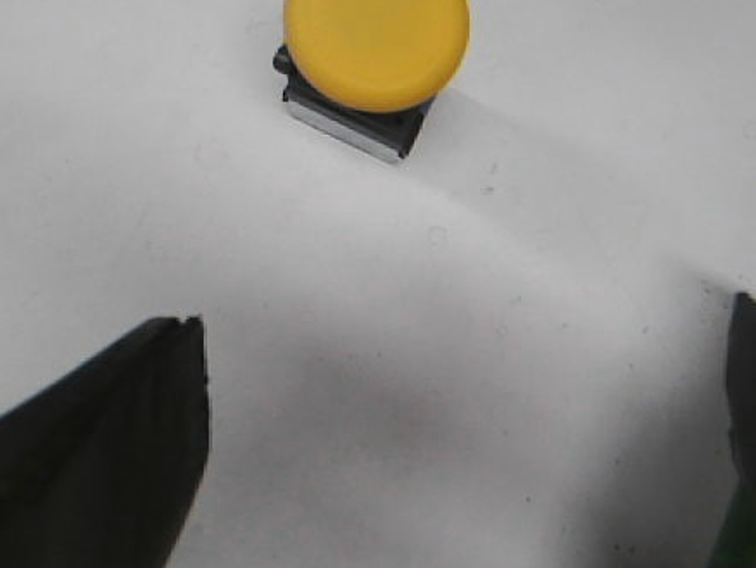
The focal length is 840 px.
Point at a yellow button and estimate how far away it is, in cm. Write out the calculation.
Location: (375, 18)
Endpoints: (283, 20), (468, 20)
Size in the image = 468 - 283 = 185 px
Actual size ~ 3.8 cm
Depth = focal length * actual size / size in the image = 840 * 3.8 / 185 = 17.3 cm
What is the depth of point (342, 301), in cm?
23.8
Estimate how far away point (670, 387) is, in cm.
24.9
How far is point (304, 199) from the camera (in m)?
0.240
